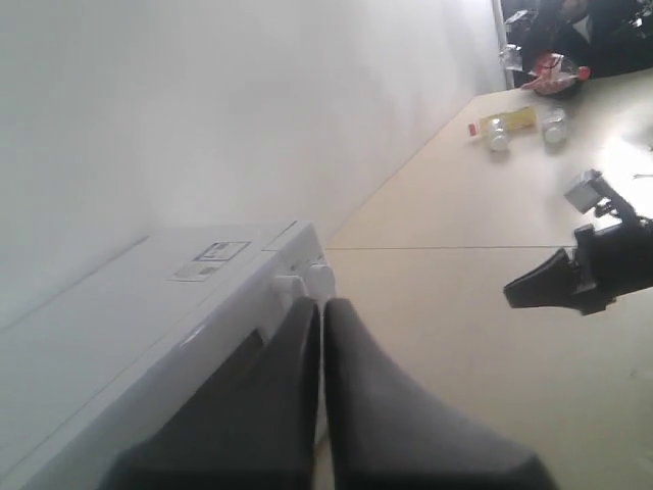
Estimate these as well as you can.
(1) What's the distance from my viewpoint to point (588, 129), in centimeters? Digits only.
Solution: 136.9
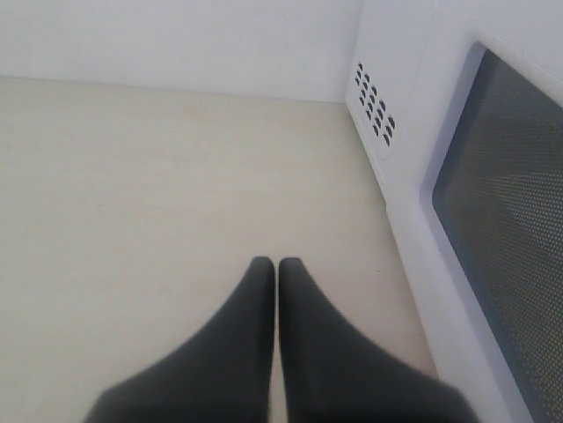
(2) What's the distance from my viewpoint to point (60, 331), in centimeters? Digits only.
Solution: 30.8
